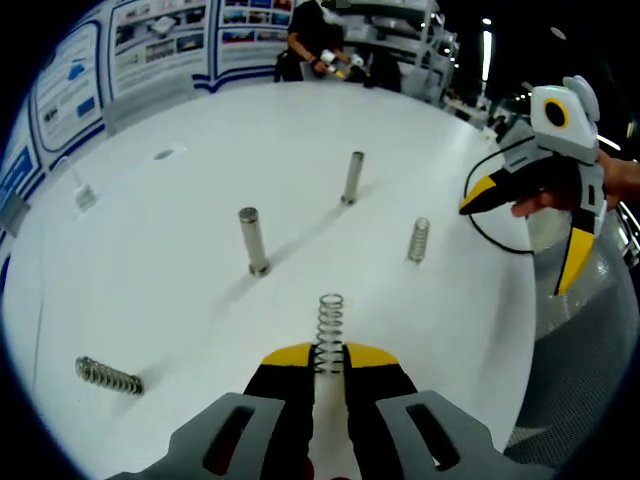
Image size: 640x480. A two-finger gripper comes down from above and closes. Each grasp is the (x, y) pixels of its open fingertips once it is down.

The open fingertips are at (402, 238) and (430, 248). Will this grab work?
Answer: Yes

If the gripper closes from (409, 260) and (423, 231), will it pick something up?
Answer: No

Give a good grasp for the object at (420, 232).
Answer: [[401, 232], [434, 248]]

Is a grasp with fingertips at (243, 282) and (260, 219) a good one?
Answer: Yes

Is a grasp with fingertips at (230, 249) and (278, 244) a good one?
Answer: Yes

